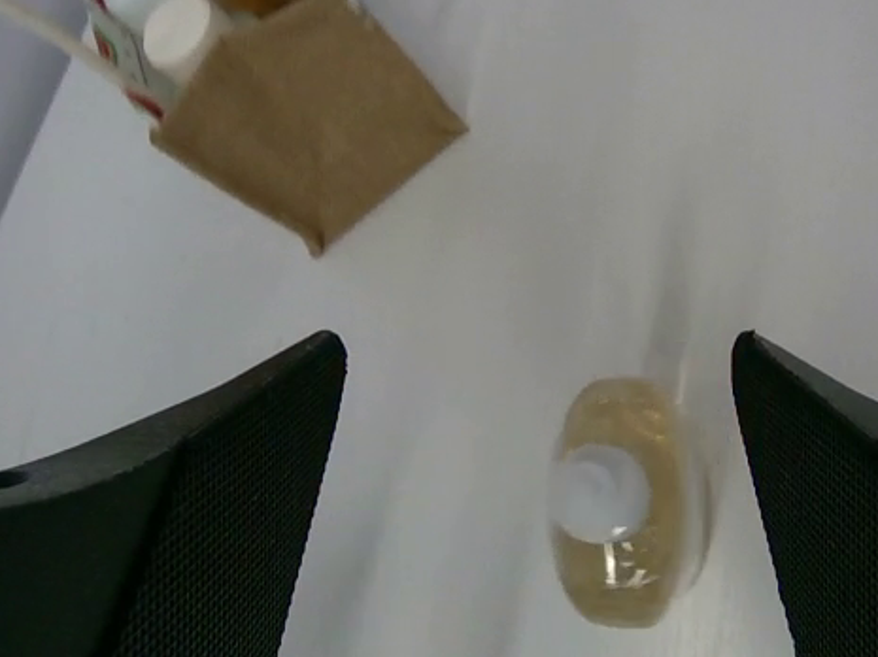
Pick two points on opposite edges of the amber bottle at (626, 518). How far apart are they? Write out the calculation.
Actual size: about 8.7 cm
Edge pixels: (626, 378), (626, 625)
Size in the image = 625 - 378 = 247 px
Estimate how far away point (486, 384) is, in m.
0.441
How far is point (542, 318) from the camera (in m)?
0.445
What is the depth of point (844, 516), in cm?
9.3
